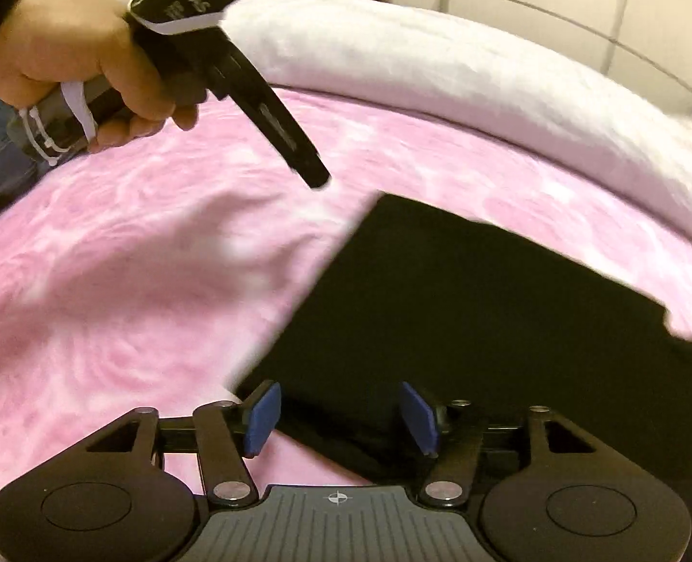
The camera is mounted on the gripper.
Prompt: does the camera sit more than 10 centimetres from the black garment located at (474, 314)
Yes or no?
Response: Yes

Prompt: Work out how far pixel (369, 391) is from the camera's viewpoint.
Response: ~17.4 centimetres

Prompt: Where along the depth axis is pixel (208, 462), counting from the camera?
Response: ~6.2 centimetres

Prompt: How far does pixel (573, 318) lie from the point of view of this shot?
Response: ~21.4 centimetres

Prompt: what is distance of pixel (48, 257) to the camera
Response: ~20.9 centimetres

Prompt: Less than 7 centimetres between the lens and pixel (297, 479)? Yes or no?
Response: No

